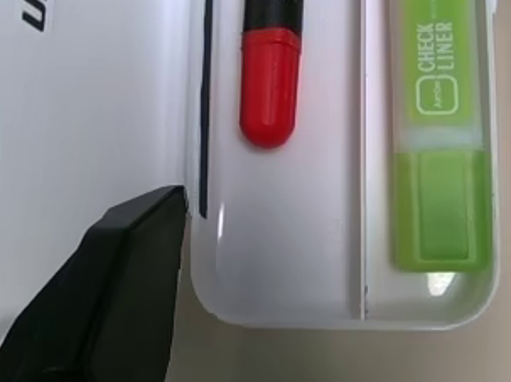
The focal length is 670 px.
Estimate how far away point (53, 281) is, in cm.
9.0
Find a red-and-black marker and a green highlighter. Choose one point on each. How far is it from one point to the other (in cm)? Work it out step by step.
Red-and-black marker: pixel (270, 22), depth ~ 18.7 cm
Green highlighter: pixel (444, 212), depth ~ 17.9 cm
Offset in the image plane ~ 7.1 cm
Depth offset = 18.7 - 17.9 = 0.8 cm
Total distance = sqrt(offset in the image plane**2 + depth offset**2) = sqrt(7.1**2 + 0.8**2) = 7.1 cm
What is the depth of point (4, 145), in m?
0.14
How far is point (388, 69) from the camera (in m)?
0.20
